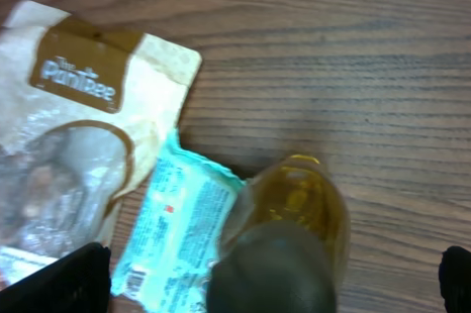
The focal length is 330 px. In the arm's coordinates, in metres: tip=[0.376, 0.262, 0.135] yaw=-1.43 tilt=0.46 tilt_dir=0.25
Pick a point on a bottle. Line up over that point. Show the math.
Bottle: pixel (278, 273)
Where the gripper would land: (282, 262)
Error right in the image ≈ 0.001 m
Error up in the image ≈ 0.006 m (measured parallel to the ground, though from here the point appears below the landing spot)
Image right, in the arm's axes = (cos(yaw), sin(yaw)) = (cos(-1.43), sin(-1.43)) = (0.140, -0.990)
Image up, in the arm's axes = (-sin(yaw), cos(yaw)) = (0.990, 0.140)
Move = error right · image right + error up · image up = 0.001 · (0.140, -0.990) + 0.006 · (0.990, 0.140) = (0.006, 0.000) m
Target = tip + move = (0.376, 0.262) + (0.006, 0.000) = (0.382, 0.262) m
Distance to move = √(0.006² + 0.000²) = 0.006 m
Already lined up (within 0.02 m)? 0.006 < 0.02, so yes
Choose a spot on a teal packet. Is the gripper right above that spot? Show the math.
Teal packet: pixel (170, 257)
Where the gripper would land: (282, 262)
Error right in the image ≈ -0.083 m
Error up in the image ≈ -0.040 m
Image right, in the arm's axes = (cos(yaw), sin(yaw)) = (cos(-1.43), sin(-1.43)) = (0.140, -0.990)
Image up, in the arm's axes = (-sin(yaw), cos(yaw)) = (0.990, 0.140)
Move = error right · image right + error up · image up = -0.083 · (0.140, -0.990) + (-0.040) · (0.990, 0.140) = (-0.051, 0.077) m
Target = tip + move = (0.376, 0.262) + (-0.051, 0.077) = (0.325, 0.339) m
Distance to move = √((-0.051)² + 0.077²) = 0.092 m
Lined up (within 0.02 m)? 0.092 ≥ 0.02, so no
